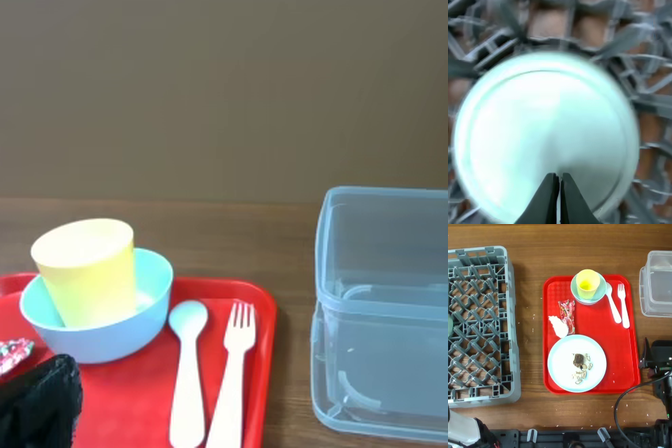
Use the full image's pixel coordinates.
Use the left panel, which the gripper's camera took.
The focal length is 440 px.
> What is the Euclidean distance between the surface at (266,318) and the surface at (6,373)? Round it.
21 centimeters.
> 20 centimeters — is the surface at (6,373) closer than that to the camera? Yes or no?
No.
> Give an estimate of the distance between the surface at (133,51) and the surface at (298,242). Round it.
31 centimeters.
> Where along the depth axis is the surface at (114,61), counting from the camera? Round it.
58 centimeters.
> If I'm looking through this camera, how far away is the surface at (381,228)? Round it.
39 centimeters.
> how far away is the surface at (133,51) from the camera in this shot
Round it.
57 centimeters.
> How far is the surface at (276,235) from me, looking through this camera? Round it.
54 centimeters.
